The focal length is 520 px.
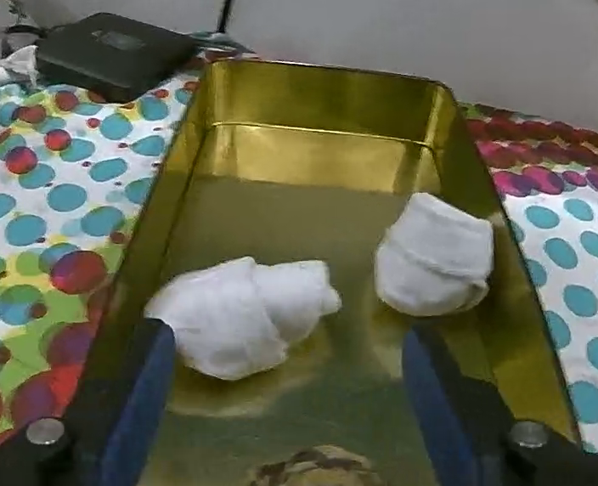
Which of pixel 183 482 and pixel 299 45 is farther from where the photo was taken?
pixel 299 45

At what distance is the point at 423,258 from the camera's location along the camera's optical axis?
0.216 m

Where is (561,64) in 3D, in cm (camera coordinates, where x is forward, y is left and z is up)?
(38.7, -22.7, 14.7)

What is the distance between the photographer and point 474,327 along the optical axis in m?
0.236

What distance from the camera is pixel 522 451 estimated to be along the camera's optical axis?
0.250 ft

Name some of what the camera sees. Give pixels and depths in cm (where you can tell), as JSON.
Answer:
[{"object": "black box", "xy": [114, 49], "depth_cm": 37.9}, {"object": "gold metal tray", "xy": [211, 122]}, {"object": "rolled white sock", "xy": [249, 314], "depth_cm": 18.9}]

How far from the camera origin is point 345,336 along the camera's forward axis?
0.758 ft

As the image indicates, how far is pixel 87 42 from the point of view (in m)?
0.381

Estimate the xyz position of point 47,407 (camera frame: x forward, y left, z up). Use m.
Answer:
(0.190, 0.102, -0.070)

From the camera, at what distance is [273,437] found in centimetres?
19.2

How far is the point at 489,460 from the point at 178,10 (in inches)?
17.58

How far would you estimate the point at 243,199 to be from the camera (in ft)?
0.963

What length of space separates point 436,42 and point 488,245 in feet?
0.823

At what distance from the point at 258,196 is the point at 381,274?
9.8 centimetres

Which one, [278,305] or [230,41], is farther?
[230,41]

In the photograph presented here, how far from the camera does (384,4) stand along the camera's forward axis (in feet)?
1.276

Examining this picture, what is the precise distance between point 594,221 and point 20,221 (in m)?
0.361

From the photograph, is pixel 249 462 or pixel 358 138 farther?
pixel 358 138
